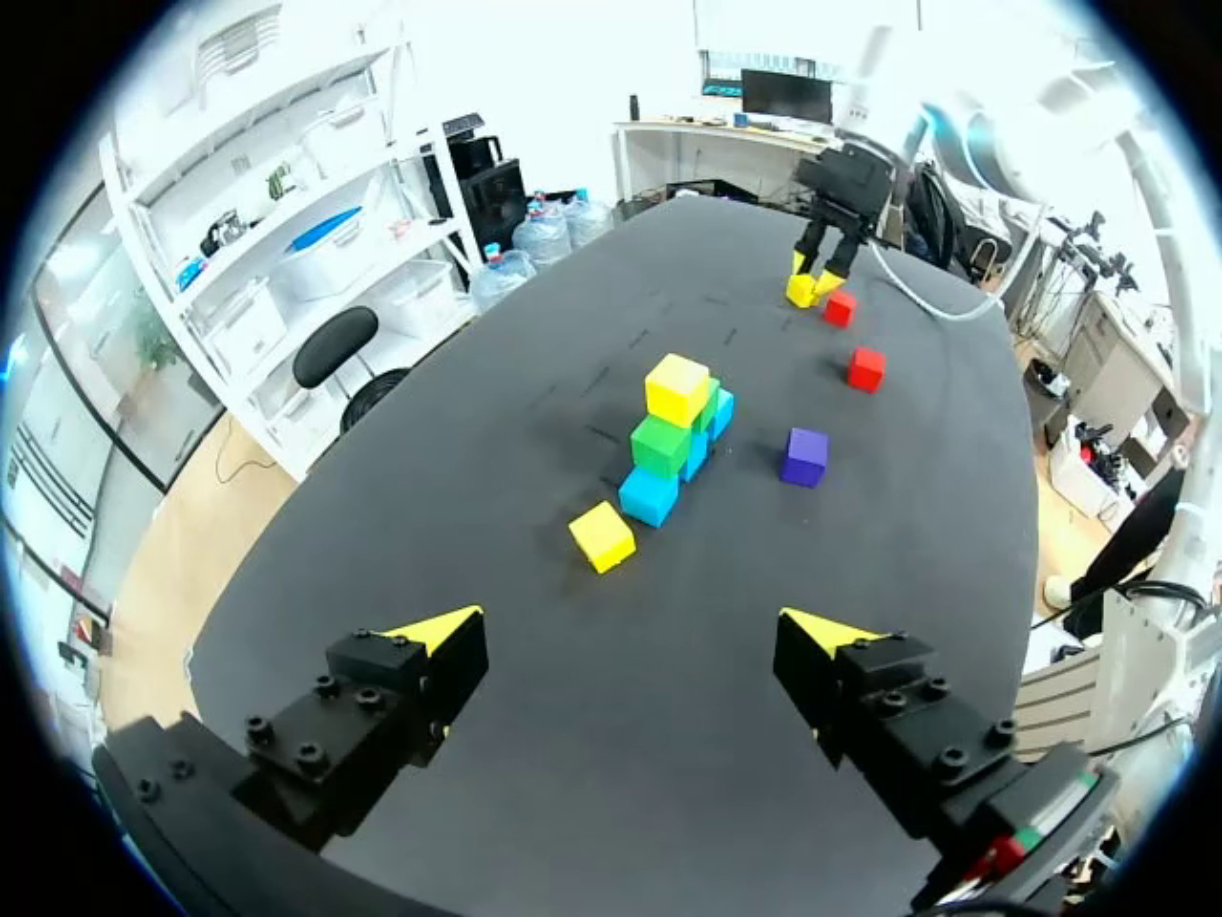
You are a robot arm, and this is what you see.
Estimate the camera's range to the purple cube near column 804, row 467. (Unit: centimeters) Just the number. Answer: 27.4
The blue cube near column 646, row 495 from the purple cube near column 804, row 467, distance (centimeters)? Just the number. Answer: 11.9
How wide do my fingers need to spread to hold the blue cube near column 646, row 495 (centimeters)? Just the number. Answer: 3.6
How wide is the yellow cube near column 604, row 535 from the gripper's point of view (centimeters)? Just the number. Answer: 3.1
